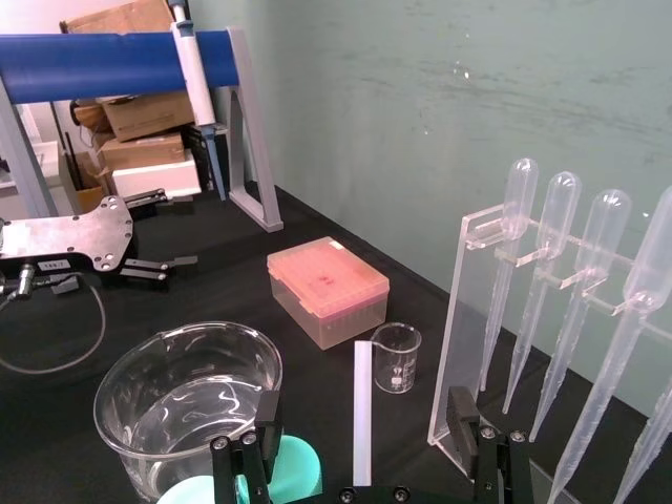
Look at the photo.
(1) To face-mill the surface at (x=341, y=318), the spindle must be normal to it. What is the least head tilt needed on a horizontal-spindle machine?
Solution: around 3°
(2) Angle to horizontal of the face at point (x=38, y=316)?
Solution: around 0°
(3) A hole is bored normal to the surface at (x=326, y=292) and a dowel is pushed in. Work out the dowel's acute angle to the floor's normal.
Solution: around 1°
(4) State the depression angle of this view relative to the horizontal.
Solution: around 30°
